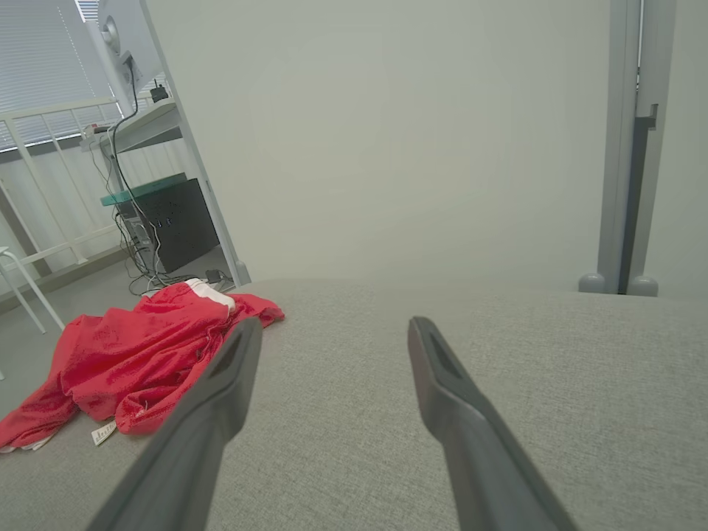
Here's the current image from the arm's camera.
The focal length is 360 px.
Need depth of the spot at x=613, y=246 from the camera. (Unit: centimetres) I'd estimate 62 centimetres.
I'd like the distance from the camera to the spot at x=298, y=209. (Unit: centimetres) The camera is 95 centimetres from the spot at x=298, y=209.
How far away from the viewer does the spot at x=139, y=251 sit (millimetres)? About 1965 millimetres from the camera.
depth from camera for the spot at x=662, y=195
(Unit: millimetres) Approximately 563 millimetres.
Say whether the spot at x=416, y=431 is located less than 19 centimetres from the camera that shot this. No
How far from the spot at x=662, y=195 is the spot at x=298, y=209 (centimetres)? Just about 72 centimetres.
